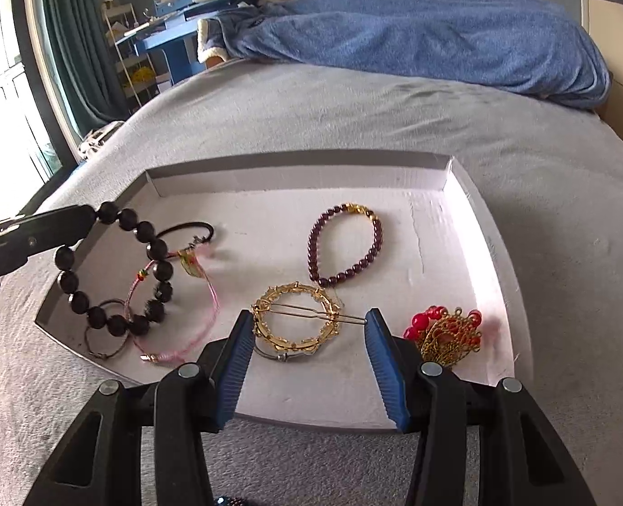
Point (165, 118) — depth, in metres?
~0.463 m.
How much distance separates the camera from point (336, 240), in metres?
~0.191 m.
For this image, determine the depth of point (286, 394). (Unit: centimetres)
~12.5 cm.
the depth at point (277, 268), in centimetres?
~18.0 cm.
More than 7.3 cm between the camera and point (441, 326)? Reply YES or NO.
YES.
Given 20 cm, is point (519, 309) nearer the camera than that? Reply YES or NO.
YES.
